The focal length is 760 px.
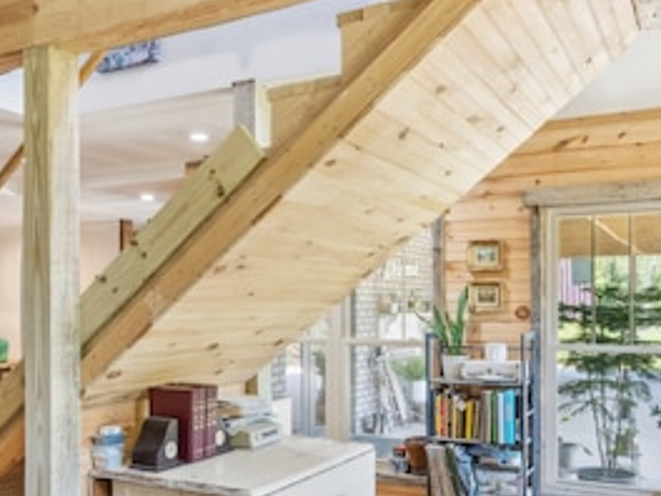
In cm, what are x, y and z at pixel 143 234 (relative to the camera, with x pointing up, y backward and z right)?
(4, -256, -63)

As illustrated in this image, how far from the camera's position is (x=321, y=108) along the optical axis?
2186mm

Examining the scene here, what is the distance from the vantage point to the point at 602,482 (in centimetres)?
455

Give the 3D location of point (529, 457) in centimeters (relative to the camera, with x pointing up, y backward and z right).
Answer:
(-128, -453, 120)

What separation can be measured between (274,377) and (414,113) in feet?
12.2

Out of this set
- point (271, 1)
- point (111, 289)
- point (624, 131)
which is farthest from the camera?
point (624, 131)

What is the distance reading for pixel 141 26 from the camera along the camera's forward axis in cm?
238

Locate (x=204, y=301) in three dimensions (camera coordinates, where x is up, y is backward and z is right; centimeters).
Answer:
(-19, -258, -43)

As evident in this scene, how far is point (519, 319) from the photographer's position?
4793mm

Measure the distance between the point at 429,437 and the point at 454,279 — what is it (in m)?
1.09

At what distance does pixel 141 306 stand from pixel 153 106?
175 centimetres

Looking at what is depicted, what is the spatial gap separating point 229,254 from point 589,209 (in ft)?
9.80

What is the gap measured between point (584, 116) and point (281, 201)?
118 inches

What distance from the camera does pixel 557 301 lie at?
4.76m

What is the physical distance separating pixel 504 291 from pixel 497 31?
2.84m

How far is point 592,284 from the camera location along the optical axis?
4738 mm

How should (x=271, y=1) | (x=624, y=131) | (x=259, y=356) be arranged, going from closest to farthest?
1. (x=271, y=1)
2. (x=259, y=356)
3. (x=624, y=131)

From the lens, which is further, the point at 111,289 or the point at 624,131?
the point at 624,131

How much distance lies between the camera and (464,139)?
2.72 metres

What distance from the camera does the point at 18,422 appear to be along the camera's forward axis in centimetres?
267

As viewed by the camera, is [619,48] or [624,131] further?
[624,131]

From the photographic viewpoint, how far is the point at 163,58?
373 centimetres

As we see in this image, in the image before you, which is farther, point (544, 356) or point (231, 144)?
point (544, 356)
